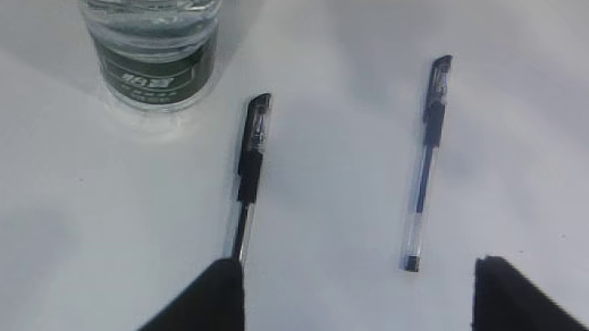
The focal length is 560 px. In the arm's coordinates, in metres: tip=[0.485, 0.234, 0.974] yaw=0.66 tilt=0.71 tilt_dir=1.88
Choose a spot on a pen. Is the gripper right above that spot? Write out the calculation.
Pen: at (434, 112)
Going straight down, the gripper lands at: (247, 309)
Error right in the image ≈ 0.114 m
Error up in the image ≈ 0.127 m
Image right, in the arm's axes = (cos(yaw), sin(yaw)) = (cos(0.66), sin(0.66)) = (0.790, 0.613)
Image up, in the arm's axes = (-sin(yaw), cos(yaw)) = (-0.613, 0.790)
Move = error right × image right + error up × image up = 0.114 × (0.790, 0.613) + 0.127 × (-0.613, 0.790) = (0.012, 0.170) m
Target = tip + move = (0.485, 0.234) + (0.012, 0.170) = (0.497, 0.404) m
Length of the move = √(0.012² + 0.170²) = 0.170 m
Lined up (within 0.02 m)? 0.170 ≥ 0.02, so no
